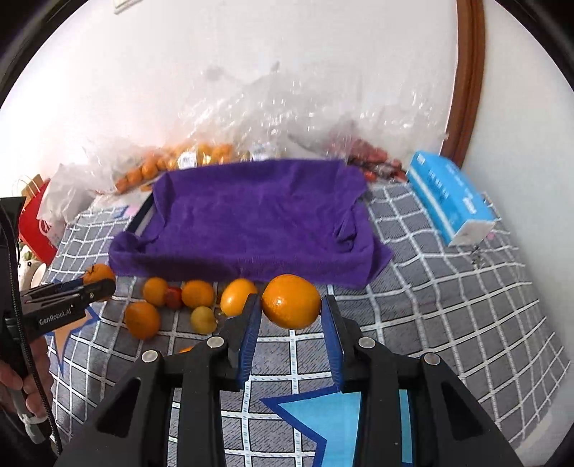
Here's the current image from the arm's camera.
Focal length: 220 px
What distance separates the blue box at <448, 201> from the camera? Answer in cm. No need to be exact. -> Somewhere near 24 centimetres.
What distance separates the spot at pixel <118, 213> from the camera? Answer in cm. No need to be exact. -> Somewhere near 34 centimetres.
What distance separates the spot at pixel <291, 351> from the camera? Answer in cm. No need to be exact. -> Somewhere near 19 centimetres.
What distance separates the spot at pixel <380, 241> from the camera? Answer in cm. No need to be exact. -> Somewhere near 26 centimetres.
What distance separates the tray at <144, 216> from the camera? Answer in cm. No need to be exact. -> Somewhere near 30 centimetres.
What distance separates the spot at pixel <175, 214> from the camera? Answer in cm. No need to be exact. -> Somewhere near 32 centimetres.
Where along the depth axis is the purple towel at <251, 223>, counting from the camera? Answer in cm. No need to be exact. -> The purple towel at <251, 223> sits about 29 centimetres away.
